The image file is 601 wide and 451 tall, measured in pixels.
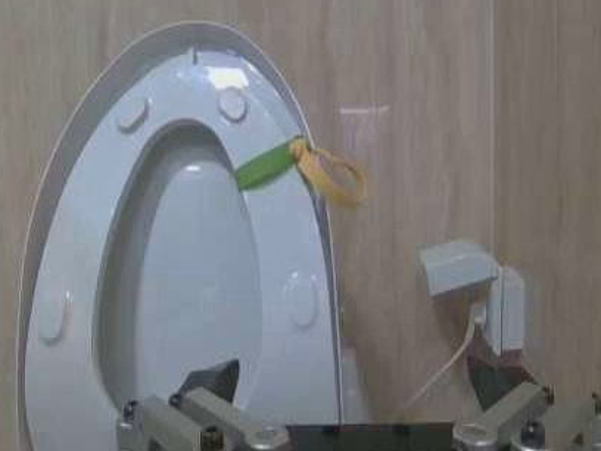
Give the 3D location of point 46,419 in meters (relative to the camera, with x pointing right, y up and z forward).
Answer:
(-0.296, -0.171, 0.576)

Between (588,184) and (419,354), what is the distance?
420mm

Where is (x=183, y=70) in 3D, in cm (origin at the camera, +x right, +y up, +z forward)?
(-14.6, 14.7, 61.4)

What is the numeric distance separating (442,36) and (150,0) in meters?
0.537

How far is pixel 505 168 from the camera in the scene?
796 mm

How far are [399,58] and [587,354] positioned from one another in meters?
0.498

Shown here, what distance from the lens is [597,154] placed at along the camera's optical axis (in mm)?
518

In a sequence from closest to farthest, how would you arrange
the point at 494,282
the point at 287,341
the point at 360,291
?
the point at 287,341 < the point at 494,282 < the point at 360,291

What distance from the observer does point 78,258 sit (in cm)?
58.7

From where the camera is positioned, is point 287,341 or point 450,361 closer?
point 287,341

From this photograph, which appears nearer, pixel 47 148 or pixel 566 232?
pixel 566 232

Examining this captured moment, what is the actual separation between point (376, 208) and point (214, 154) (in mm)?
363

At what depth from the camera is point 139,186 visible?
2.036 ft

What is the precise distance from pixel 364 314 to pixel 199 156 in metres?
0.410

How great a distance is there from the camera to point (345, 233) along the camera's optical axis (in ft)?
2.888

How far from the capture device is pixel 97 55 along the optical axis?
90.4 cm

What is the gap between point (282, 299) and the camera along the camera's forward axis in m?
0.551

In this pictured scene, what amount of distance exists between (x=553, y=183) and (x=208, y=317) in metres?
0.481

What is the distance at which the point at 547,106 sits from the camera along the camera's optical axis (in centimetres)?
64.2

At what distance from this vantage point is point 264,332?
0.548 meters

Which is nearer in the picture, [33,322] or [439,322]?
[33,322]

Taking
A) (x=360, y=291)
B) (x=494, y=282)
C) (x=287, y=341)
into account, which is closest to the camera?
(x=287, y=341)

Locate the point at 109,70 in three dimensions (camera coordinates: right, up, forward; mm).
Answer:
(-240, 148, 622)
